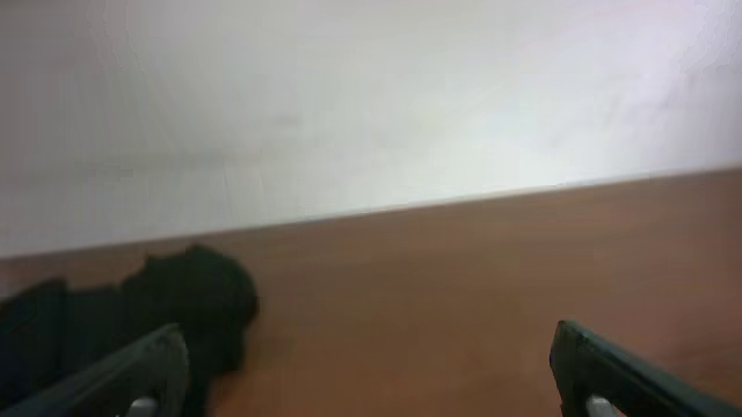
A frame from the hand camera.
Q1. From the jaws, how far left or right is the dark fabric at pixel [65, 328]? Roughly is fine.
A1. The arm's lateral step to align the jaws with the dark fabric at pixel [65, 328] is 9 inches to the left.

Q2. How far forward until the jaws are level with the dark fabric at pixel [65, 328]? Roughly is fine.
A2. The gripper's remaining advance to be level with the dark fabric at pixel [65, 328] is 6 inches.

